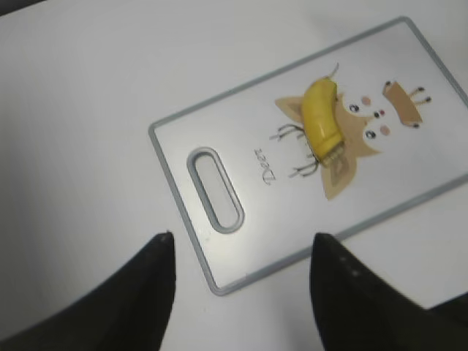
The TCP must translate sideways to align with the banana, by 9.3 cm to the right.
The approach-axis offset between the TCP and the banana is 27.9 cm.
